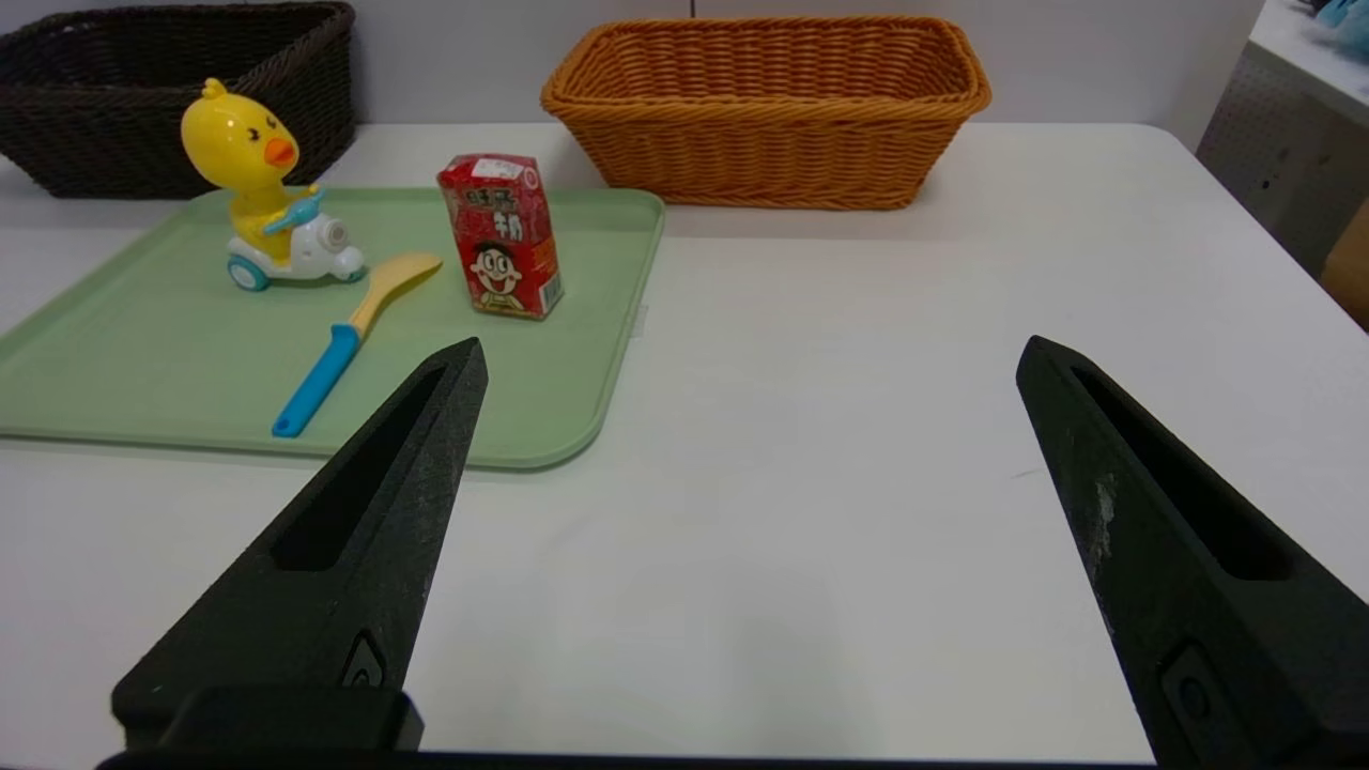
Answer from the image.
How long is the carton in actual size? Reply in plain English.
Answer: close to 93 mm
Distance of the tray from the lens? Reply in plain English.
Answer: Around 411 mm.
